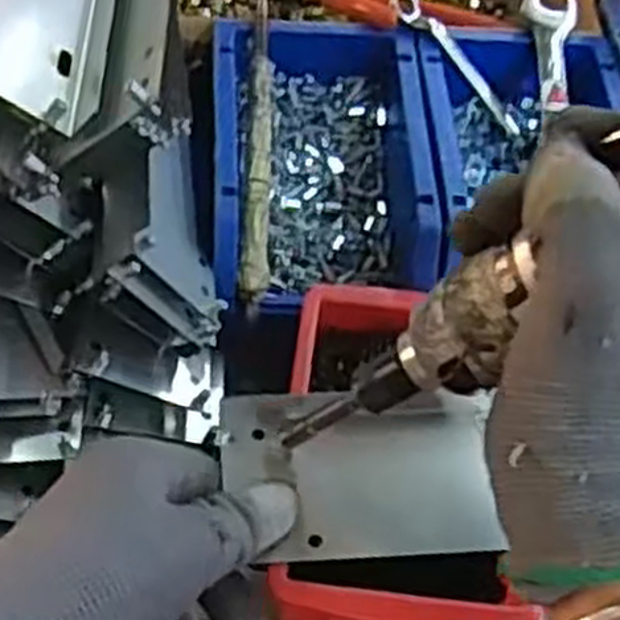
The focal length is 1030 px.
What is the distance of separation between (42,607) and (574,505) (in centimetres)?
15.0

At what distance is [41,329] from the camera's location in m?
0.421

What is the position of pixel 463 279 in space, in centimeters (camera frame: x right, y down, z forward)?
(4.8, -0.9, 32.4)

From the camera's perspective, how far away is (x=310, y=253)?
49.1cm

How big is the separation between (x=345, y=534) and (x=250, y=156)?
0.179 meters

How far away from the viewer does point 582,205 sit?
282 millimetres

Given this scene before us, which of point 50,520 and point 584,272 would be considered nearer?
point 584,272

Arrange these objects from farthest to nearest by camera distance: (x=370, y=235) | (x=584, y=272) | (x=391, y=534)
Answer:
(x=370, y=235), (x=391, y=534), (x=584, y=272)

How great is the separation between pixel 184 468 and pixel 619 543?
5.98 inches

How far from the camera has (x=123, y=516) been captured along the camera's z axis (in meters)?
0.325

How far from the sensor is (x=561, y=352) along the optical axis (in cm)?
28.5

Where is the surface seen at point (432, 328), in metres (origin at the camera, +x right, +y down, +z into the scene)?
(0.039, 0.006, 0.331)

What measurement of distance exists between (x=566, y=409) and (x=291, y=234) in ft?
0.753

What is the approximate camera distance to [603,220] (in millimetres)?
279

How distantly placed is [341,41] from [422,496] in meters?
0.250

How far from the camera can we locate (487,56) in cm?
53.0

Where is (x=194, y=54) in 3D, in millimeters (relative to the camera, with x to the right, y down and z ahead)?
(-59, -131, 533)

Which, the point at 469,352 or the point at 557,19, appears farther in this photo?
the point at 557,19

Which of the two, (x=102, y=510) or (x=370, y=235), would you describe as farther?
(x=370, y=235)

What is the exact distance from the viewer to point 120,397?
0.440 m

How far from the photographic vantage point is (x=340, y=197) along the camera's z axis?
52.1cm

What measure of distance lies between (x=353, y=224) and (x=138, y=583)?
10.02 inches

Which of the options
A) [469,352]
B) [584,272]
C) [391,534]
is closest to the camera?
[584,272]
